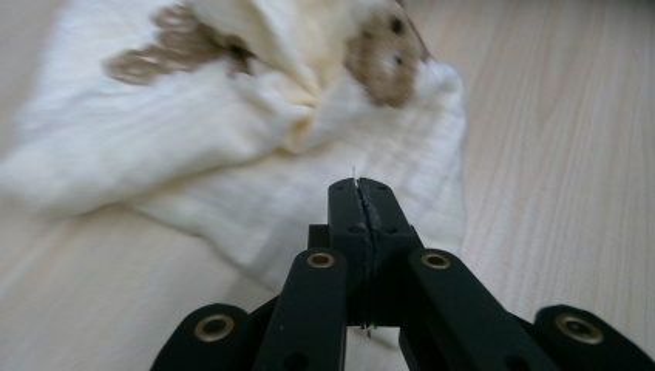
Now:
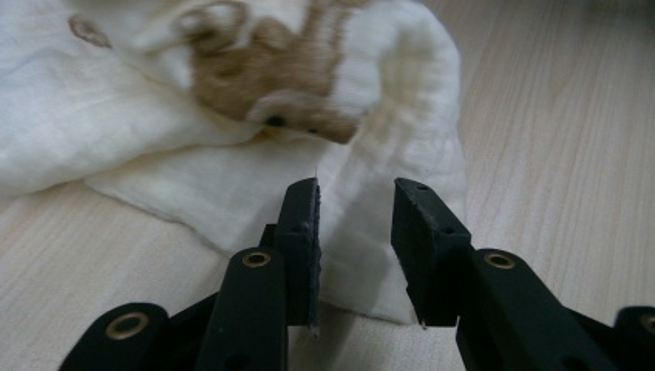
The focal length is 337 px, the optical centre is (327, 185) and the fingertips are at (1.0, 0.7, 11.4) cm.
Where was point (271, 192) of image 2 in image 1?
[283, 212]
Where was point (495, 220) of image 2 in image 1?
[486, 239]
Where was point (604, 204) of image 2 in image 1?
[591, 222]
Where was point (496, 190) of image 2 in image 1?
[488, 211]
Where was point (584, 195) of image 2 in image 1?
[572, 214]
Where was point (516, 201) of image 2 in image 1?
[507, 221]
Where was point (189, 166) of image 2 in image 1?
[211, 187]
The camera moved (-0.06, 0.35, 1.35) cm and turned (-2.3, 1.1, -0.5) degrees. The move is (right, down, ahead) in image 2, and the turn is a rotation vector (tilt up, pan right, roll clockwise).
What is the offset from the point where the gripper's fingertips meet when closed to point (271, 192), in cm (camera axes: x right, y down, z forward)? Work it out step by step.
In image 1: (283, 212)
Lens distortion: small
With the camera's turn undone = (283, 212) rotated by (2.3, -1.1, 0.5) degrees = (276, 198)
Shift in y = 198 - 192 = 6 px, too small to triangulate
Estimated depth ≈ 10.6 cm
Right of the camera = (x - centre x) × depth / focal length = (271 - 327) × 10.6 / 337 = -1.8 cm
Down from the camera = (y - centre y) × depth / focal length = (192 - 185) × 10.6 / 337 = 0.2 cm
Offset = (right, down, depth) - fingertips = (-1.8, 0.2, 10.6) - (1.0, 0.7, 11.4) = (-2.8, -0.5, -0.8) cm
If I closed now, would that point be between the fingertips? maybe
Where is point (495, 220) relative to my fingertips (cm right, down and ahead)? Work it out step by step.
In image 1: (486, 239)
Lens distortion: small
With the camera's turn undone = (486, 239) rotated by (2.3, -1.1, 0.5) degrees = (477, 226)
Shift in x = 477 - 495 = -18 px
Pixels from centre = 477 - 327 = 150 px
Depth = (focal length × move right - pixels from centre × move ahead) / shift = (337 × (-0.06) - 150 × 1.35) / (-18) = (-20.22 - 202.5) / (-18) = -222.72 / (-18) = 12.4 cm
Right of the camera = (x - centre x) × depth / focal length = (495 - 327) × 12.4 / 337 = 6.2 cm
Down from the camera = (y - centre y) × depth / focal length = (220 - 185) × 12.4 / 337 = 1.3 cm
Offset = (right, down, depth) - fingertips = (6.2, 1.3, 12.4) - (1.0, 0.7, 11.4) = (5.2, 0.6, 1.0) cm
If I closed now, would that point be between the fingertips? no
